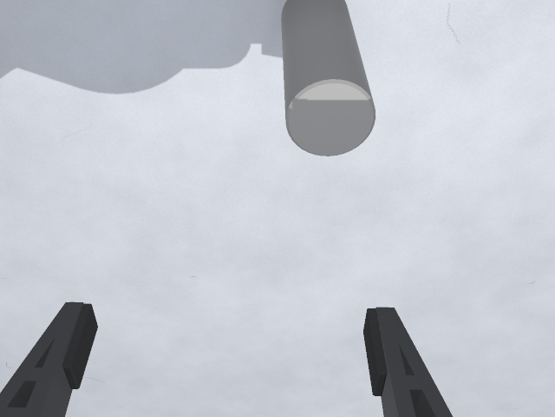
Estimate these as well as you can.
Which is at a greater distance from the camera, the point at (157, 188) or the cylinder seen at (324, 78)?
The point at (157, 188)

Along the viewing direction, how far away is the point at (251, 31)? Use millimeters.
231 mm

Along the viewing direction, how far away is the point at (184, 158)? Use millimeters.
271 mm

Camera-to-point at (217, 75) range? Use millimeters.
243 mm

does the point at (71, 105) sit closer to the lens than the point at (551, 257) does
Answer yes or no.
Yes

Using depth, how far is the point at (71, 105) from the cylinder seen at (324, 78)? Use millimeters.
139 mm

How far apart are the point at (184, 158) and the point at (551, 257) in real space, point to point? Use millimeters.
205 mm

distance camera the point at (126, 232)
Use millimeters.
302 mm

